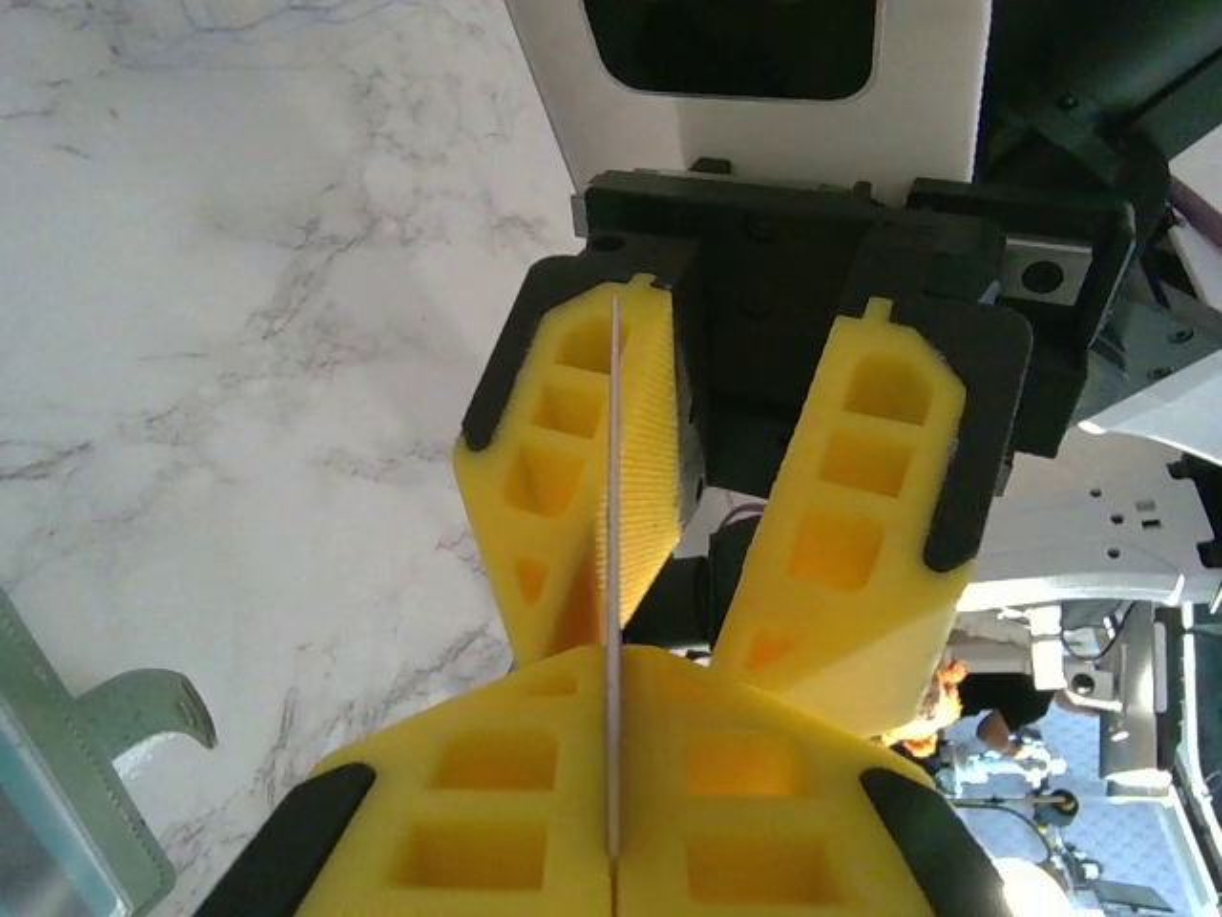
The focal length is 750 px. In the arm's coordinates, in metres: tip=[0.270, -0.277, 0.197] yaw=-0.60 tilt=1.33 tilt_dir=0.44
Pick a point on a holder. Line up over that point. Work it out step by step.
Holder: pixel (77, 786)
Going straight down, the gripper lands at: (616, 688)
Offset right in the picture ≈ 0.041 m, ignoring height (the point only appears left of the landing spot because of the viewpoint)
Offset up in the picture ≈ -0.007 m
Picture right, in the arm's axes = (cos(yaw), sin(yaw)) = (cos(-0.60), sin(-0.60)) = (0.825, -0.565)
Picture up, in the arm's axes = (-sin(yaw), cos(yaw)) = (0.565, 0.825)
Move = offset right × picture right + offset up × picture up = 0.041 × (0.825, -0.565) + (-0.007) × (0.565, 0.825) = (0.030, -0.029) m
Goal = tip + move = (0.270, -0.277) + (0.030, -0.029) = (0.300, -0.306) m
Length of the move = √(0.030² + (-0.029)²) = 0.042 m
Lined up already (within 0.02 m)? 0.042 ≥ 0.02, so no
